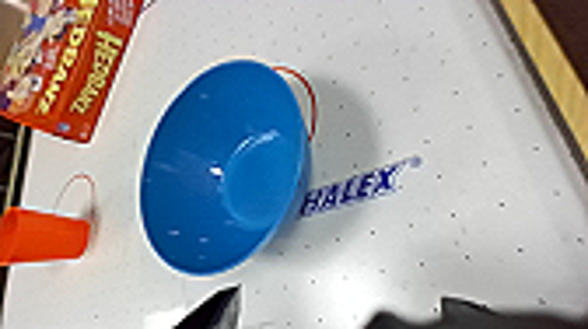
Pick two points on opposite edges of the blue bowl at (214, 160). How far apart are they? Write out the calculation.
True size: about 14.0 cm
Opposite edges: (167, 113), (279, 224)
Size in the image = sqrt((279 - 167)^2 + (224 - 113)^2) = 158 px
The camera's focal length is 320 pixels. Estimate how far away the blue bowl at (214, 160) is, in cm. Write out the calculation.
Distance from the camera = focal length * true size / size in the image = 320 * 14.0 / 158 = 28.4 cm
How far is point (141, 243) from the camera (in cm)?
35.0
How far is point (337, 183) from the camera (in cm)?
23.6
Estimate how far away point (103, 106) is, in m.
0.479
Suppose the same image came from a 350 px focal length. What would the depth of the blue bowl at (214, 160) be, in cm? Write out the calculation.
Distance from the camera = focal length * true size / size in the image = 350 * 14.0 / 158 = 31.0 cm
